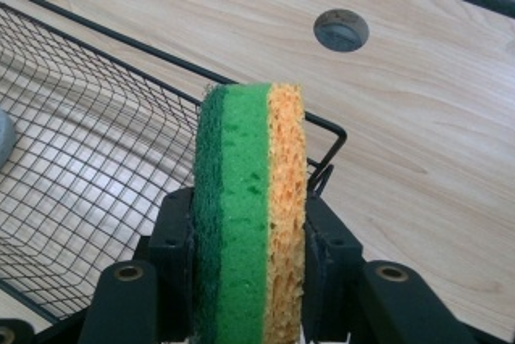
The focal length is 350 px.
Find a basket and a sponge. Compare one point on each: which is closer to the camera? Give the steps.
Basket: pixel (54, 222), depth ≈ 27.2 cm
Sponge: pixel (251, 162), depth ≈ 8.4 cm
Comparison: 8.4 < 27.2
Closer: sponge
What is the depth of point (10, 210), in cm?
27.6
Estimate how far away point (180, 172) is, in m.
0.28
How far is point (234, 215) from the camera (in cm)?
8.1
